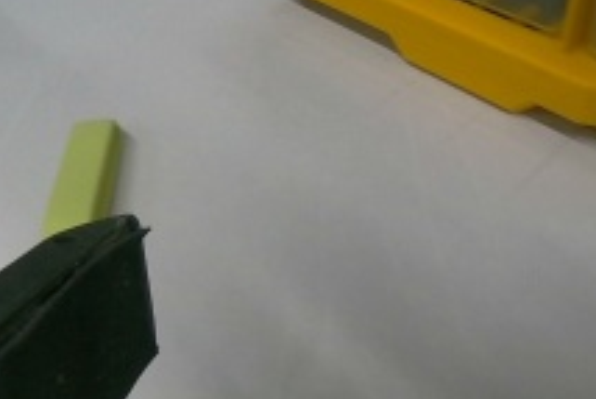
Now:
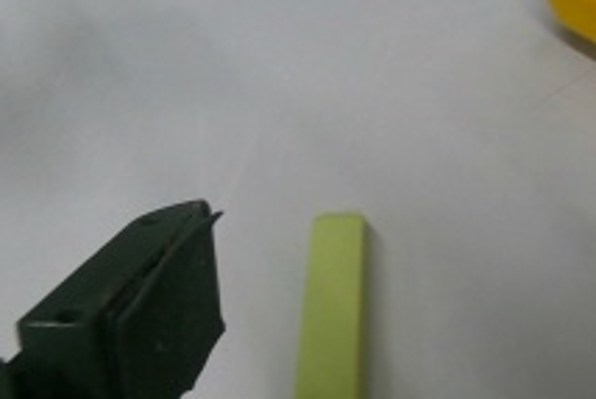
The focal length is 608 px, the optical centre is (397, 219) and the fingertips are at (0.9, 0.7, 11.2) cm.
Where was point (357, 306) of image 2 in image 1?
[97, 187]
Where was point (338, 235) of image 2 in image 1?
[89, 133]
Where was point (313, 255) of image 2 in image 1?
[67, 151]
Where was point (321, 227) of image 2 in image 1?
[77, 132]
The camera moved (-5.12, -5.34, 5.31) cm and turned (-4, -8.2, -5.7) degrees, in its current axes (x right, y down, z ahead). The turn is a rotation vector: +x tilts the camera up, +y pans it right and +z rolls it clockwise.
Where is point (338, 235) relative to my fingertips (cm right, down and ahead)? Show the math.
Match in image 1: (89, 133)
Lens distortion: small
With the camera's turn undone = (89, 133) rotated by (4, 8.2, 5.7) degrees = (200, 71)
Parallax in y = 71 - 235 = -164 px
Pixels from centre = 71 - 219 = -148 px
Depth = (focal length × move down - pixels from centre × move ahead) / parallax = (608 × (-5.34) - (-148) × 5.31) / (-164) = (-3246.72 - (-785.88)) / (-164) = -2460.84 / (-164) = 15.0 cm
Right of the camera = (x - centre x) × depth / focal length = (338 - 397) × 15.0 / 608 = -1.5 cm
Down from the camera = (y - centre y) × depth / focal length = (235 - 219) × 15.0 / 608 = 0.4 cm
From the fingertips = (right, down, depth) - fingertips = (-1.5, 0.4, 15.0) - (0.9, 0.7, 11.2) = (-2.4, -0.3, 3.8) cm
Between the fingers? no
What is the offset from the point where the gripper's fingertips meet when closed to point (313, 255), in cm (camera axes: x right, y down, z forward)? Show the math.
Match in image 1: (67, 151)
Lens distortion: small
With the camera's turn undone = (67, 151) rotated by (4, 8.2, 5.7) degrees = (179, 87)
Parallax in y = 87 - 255 = -168 px
Pixels from centre = 87 - 219 = -132 px
Depth = (focal length × move down - pixels from centre × move ahead) / parallax = (608 × (-5.34) - (-132) × 5.31) / (-168) = (-3246.72 - (-700.92)) / (-168) = -2545.8 / (-168) = 15.2 cm
Right of the camera = (x - centre x) × depth / focal length = (313 - 397) × 15.2 / 608 = -2.1 cm
Down from the camera = (y - centre y) × depth / focal length = (255 - 219) × 15.2 / 608 = 0.9 cm
From the fingertips = (right, down, depth) - fingertips = (-2.1, 0.9, 15.2) - (0.9, 0.7, 11.2) = (-3.0, 0.2, 4.0) cm
Between the fingers? no
